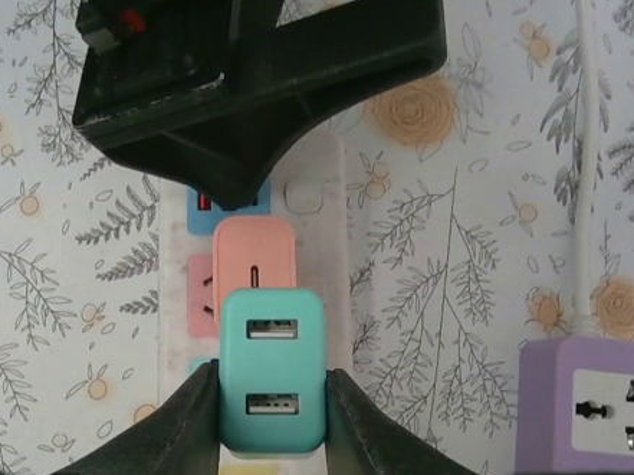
[request] I need the length of the teal two-port charger cube seen at column 272, row 327.
[A] 15 millimeters
[B] 10 millimeters
[C] 25 millimeters
[D] 39 millimeters
[reply] D
[request] How wide must the gripper open to fit around the teal two-port charger cube seen at column 272, row 327?
[A] 25 millimeters
[B] 40 millimeters
[C] 65 millimeters
[reply] A
